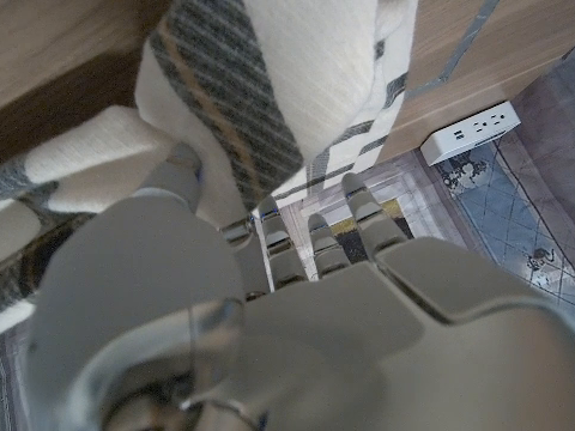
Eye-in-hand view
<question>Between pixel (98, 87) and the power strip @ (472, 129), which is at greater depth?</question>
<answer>The power strip @ (472, 129) is farther.</answer>
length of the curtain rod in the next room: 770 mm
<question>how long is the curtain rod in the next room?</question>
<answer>770 mm</answer>
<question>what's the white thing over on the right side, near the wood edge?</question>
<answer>it's a white power strip with a few outlets and usb ports.</answer>
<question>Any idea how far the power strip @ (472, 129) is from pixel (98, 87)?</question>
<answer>~596 mm</answer>
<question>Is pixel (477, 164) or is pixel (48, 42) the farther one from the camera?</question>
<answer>Looks like pixel (477, 164).</answer>
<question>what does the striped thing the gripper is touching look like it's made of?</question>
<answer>it looks like soft, fuzzy woven fabric.</answer>
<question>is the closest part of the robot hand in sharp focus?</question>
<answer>no, the part of the hand nearest the camera looks soft and blurry.</answer>
